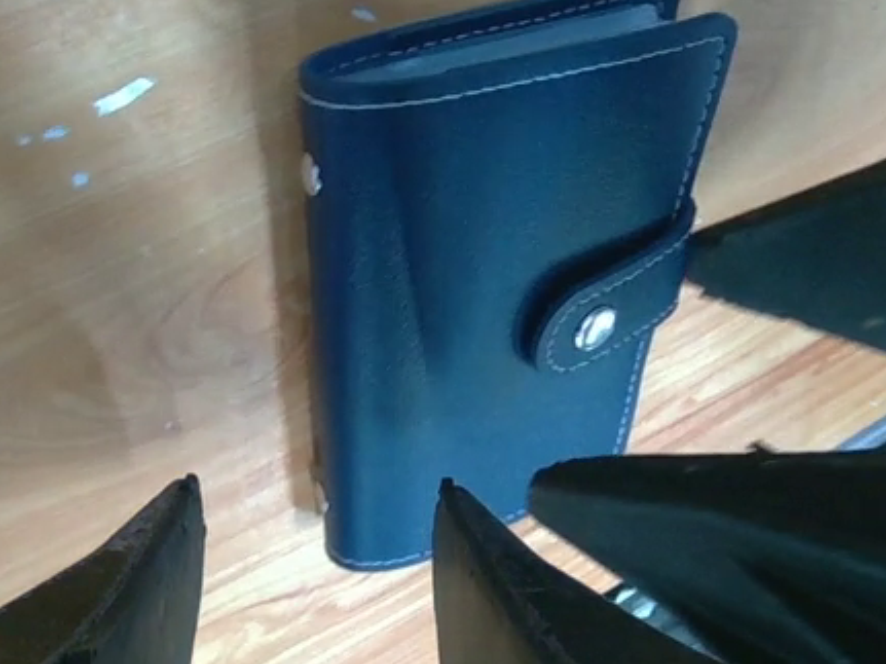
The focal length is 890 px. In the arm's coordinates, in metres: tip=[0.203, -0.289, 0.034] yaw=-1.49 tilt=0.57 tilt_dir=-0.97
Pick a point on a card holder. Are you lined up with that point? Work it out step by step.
Card holder: at (506, 122)
Going straight down, the gripper lands at: (250, 416)
Offset right in the image: about 0.034 m
Offset up in the image: about 0.057 m
Image right, in the arm's axes = (cos(yaw), sin(yaw)) = (cos(-1.49), sin(-1.49)) = (0.081, -0.997)
Image up, in the arm's axes = (-sin(yaw), cos(yaw)) = (0.997, 0.081)
Move = offset right * image right + offset up * image up = 0.034 * (0.081, -0.997) + 0.057 * (0.997, 0.081) = (0.060, -0.029) m
New position = tip + move = (0.203, -0.289) + (0.060, -0.029) = (0.263, -0.318) m
Distance to move = sqrt(0.060^2 + (-0.029)^2) = 0.067 m
Lined up (within 0.02 m)? 0.067 >= 0.02, so no
